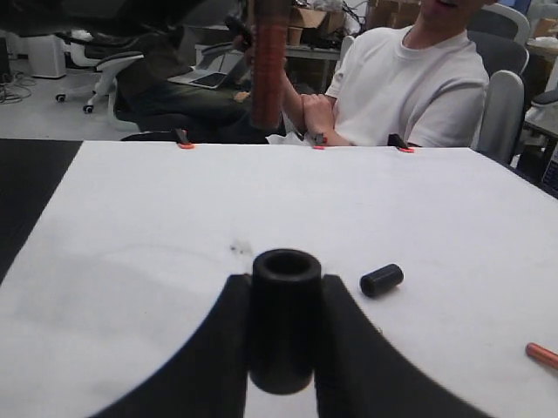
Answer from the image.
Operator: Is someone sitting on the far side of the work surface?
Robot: Yes, someone is.
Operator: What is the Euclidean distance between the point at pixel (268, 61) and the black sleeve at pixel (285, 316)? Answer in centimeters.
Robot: 6.3 cm
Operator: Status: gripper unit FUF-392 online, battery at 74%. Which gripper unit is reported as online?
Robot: FUF-392
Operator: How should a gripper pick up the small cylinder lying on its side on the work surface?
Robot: Close the fingers gently across its curved sides, near the middle, so it doesn't roll away.
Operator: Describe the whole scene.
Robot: A dark gripper reaches over a white work surface, with a black rounded object at its tips. A small black cylinder and an orange-red stick-like piece lie on the surface, and orange-and-black clamps line its far edge. Behind it, a person in a white T-shirt sits in an office with chairs and a laptop.
